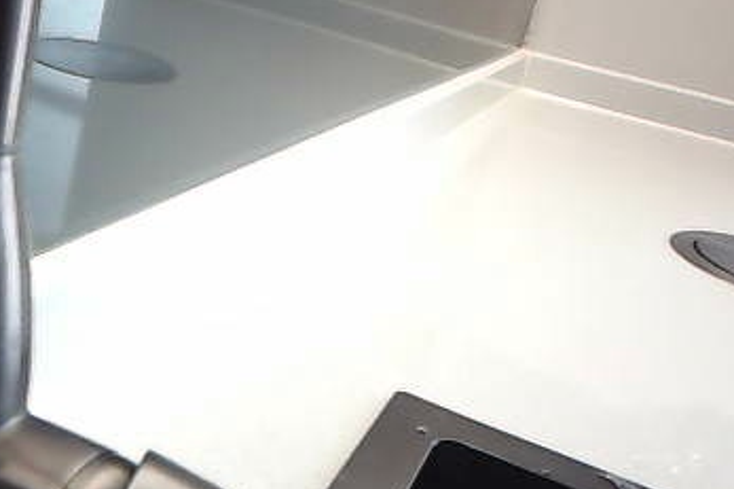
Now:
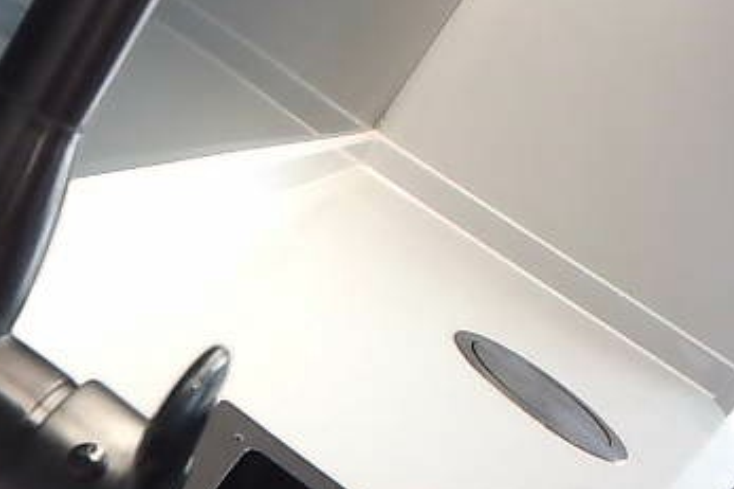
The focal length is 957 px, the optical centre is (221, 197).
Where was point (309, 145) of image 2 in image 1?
[452, 83]
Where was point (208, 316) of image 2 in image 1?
[366, 300]
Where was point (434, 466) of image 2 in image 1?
[677, 398]
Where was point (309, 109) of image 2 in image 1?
[442, 48]
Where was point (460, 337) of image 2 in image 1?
[678, 241]
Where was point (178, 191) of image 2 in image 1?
[299, 177]
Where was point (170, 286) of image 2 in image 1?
[317, 280]
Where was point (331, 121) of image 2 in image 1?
[469, 54]
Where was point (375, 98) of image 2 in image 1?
[506, 14]
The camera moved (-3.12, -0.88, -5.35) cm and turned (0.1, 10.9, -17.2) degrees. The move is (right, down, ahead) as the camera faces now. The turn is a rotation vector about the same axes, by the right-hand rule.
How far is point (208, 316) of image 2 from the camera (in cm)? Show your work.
In image 1: (366, 300)
Lens distortion: small
With the camera's turn undone = (366, 300) rotated by (-0.1, -10.9, 17.2) degrees = (149, 312)
Parallax in x = 149 − 208 = -59 px
Pixels from centre = 149 − 221 = -72 px
Depth = (focal length × move right − pixels from centre × move ahead) ÷ parallax = (957 × (-3.12) − (-72) × (-5.35)) ÷ (-59) = (-2985.84 − 385.2) ÷ (-59) = -3371.04 ÷ (-59) = 57.1 cm
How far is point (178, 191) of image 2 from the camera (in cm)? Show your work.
In image 1: (299, 177)
Lens distortion: small
With the camera's turn undone = (299, 177) rotated by (-0.1, -10.9, 17.2) degrees = (121, 175)
Parallax in x = 121 − 178 = -57 px
Pixels from centre = 121 − 221 = -100 px
Depth = (focal length × move right − pixels from centre × move ahead) ÷ parallax = (957 × (-3.12) − (-100) × (-5.35)) ÷ (-57) = (-2985.84 − 535) ÷ (-57) = -3520.84 ÷ (-57) = 61.8 cm
